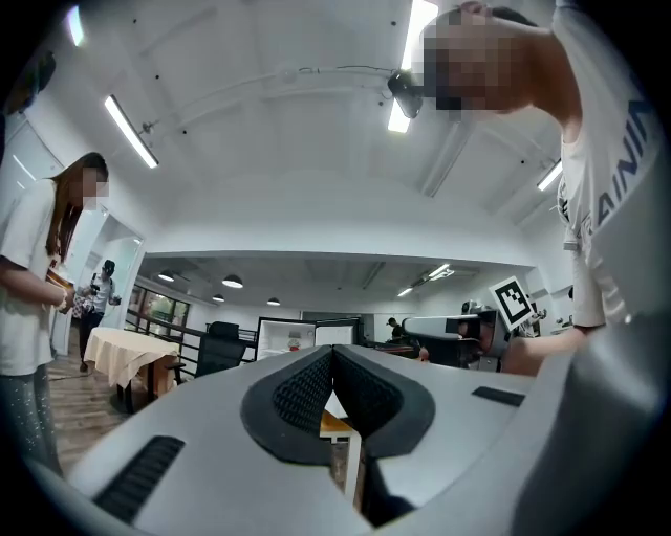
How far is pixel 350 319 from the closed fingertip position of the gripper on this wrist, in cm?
58.1

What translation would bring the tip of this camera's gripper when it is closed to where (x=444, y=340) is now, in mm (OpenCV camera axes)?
(143, 44, 66)

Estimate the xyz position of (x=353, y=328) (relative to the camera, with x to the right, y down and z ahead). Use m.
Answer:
(0.091, 0.247, 0.630)

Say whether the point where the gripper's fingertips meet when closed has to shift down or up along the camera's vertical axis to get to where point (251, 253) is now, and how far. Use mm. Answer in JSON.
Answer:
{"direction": "up", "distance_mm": 266}

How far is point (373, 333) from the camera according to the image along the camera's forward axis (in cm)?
481.9

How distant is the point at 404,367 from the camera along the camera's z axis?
0.07m

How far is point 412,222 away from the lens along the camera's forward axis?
7.454 ft

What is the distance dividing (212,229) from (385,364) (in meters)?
2.97

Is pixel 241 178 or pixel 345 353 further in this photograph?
pixel 241 178

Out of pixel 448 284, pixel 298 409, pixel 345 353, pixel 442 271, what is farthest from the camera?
pixel 448 284

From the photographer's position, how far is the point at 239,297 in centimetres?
509.3

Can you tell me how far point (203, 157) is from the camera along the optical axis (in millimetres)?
2034

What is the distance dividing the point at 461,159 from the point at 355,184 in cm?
178.7

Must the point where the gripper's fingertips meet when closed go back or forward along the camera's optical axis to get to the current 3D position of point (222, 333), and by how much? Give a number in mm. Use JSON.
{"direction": "forward", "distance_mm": 1304}

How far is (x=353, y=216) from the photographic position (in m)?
2.27

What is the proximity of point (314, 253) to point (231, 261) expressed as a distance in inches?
129.71

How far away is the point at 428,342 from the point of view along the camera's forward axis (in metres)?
0.20

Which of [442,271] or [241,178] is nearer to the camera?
[241,178]

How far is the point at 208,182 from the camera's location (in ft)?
8.30

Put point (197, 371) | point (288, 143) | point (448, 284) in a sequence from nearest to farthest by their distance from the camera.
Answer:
point (197, 371), point (288, 143), point (448, 284)

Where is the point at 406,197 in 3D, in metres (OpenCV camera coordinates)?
(1.278, -1.233, 2.445)

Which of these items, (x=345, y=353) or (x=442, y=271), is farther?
(x=442, y=271)

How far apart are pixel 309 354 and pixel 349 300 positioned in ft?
16.78

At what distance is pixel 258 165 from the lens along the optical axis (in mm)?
2377

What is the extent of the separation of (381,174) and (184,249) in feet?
11.63

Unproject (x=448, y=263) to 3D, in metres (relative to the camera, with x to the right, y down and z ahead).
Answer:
(1.800, -0.085, 2.134)

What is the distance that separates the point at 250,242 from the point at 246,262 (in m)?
2.42
